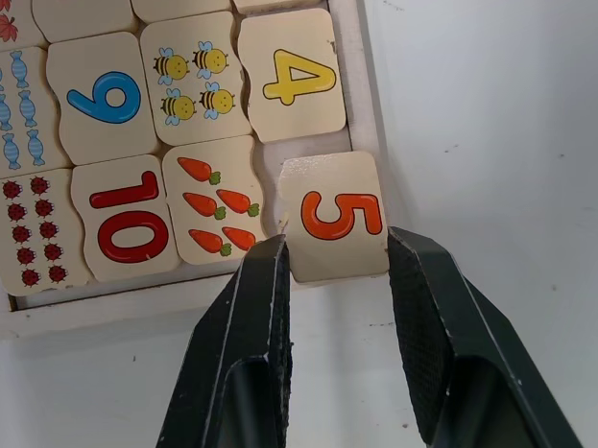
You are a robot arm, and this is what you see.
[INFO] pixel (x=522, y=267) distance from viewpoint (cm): 11.6
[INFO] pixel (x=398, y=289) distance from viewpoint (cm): 9.1
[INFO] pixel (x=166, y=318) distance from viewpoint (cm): 12.0
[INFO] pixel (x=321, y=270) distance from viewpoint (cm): 9.6
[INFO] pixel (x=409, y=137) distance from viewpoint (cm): 11.2
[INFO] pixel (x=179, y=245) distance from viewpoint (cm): 11.1
